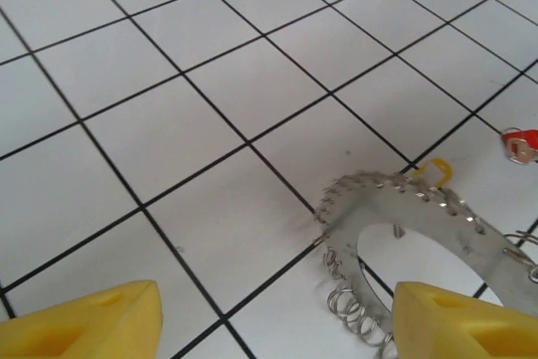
Input: Which way, right or left in the image, would the yellow tag seen at 441,165 be shoved if the red tag seen at 536,138 were pushed straight into it?
[A] left
[B] right
Output: A
Input: If a plan requires the silver key seen at 520,152 to be right of the gripper in the camera view, is that requirement met?
[A] no
[B] yes
Output: B
Input: From the camera's view, does putting your hand on the left side of the yellow tag seen at 441,165 and pushing move the yellow tag seen at 441,165 toward the red tag seen at 536,138?
[A] yes
[B] no
Output: A
